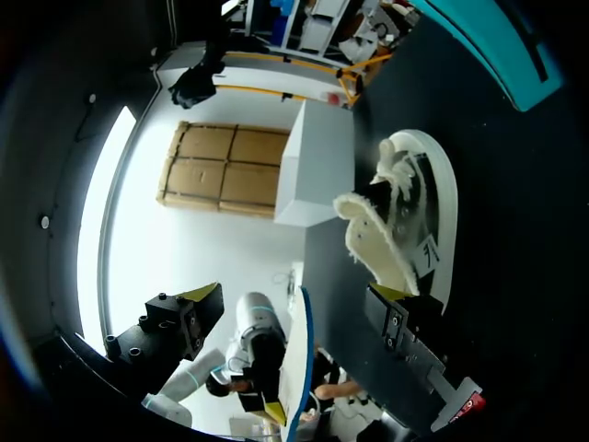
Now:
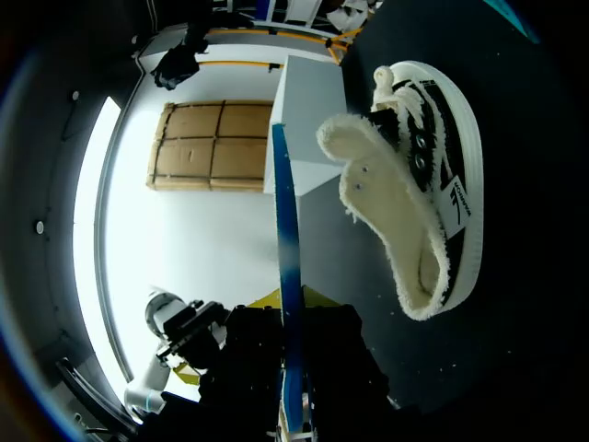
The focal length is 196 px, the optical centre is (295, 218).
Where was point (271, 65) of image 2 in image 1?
[284, 95]
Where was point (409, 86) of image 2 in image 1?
[405, 160]
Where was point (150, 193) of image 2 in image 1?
[159, 208]
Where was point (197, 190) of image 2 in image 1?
[206, 210]
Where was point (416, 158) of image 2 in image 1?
[398, 227]
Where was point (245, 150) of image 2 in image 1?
[255, 176]
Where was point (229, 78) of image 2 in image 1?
[243, 103]
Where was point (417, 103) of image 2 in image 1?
[408, 178]
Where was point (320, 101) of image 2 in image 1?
[332, 147]
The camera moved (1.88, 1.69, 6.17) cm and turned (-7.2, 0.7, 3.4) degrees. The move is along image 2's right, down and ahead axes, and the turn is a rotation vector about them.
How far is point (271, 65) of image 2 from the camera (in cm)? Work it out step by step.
Match in image 1: (284, 95)
Lens distortion: too large to triangulate
Depth ≈ 111.4 cm
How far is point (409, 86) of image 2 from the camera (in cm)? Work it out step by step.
Match in image 1: (405, 160)
Lens distortion: too large to triangulate
Depth ≈ 11.6 cm
